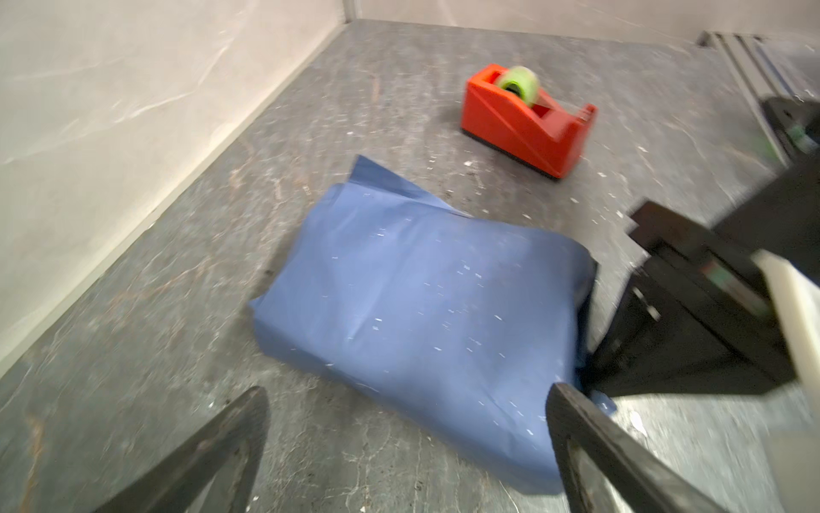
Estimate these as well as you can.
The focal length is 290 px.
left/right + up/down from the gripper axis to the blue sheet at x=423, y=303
Shift 0.9 centimetres right and 2.6 centimetres down.
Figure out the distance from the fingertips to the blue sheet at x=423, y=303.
Around 9.1 centimetres to the blue sheet at x=423, y=303.
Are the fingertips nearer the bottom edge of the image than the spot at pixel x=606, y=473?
No.
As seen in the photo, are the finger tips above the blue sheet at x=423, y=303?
No.
